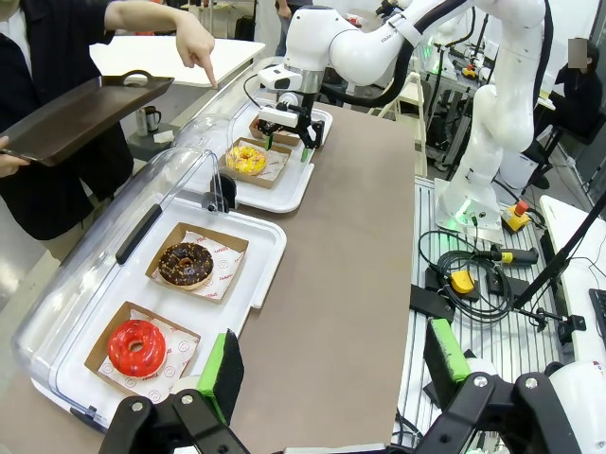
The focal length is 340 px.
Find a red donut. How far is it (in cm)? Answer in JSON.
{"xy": [137, 344], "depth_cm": 44.8}
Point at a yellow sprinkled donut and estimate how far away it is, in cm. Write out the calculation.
Location: (244, 160)
Opposite edges: (226, 160), (265, 160)
Span in the image = 265 - 226 = 39 px
Real span ~ 8.9 cm
Distance from the camera = focal length * real span / span in the image = 340 * 8.9 / 39 = 77.6 cm
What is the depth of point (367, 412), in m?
0.453
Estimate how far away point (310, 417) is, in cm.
44.0
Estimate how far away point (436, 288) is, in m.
0.784
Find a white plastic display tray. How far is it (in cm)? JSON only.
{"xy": [127, 283], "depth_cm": 53.9}
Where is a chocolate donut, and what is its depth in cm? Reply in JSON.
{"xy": [186, 262], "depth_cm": 55.8}
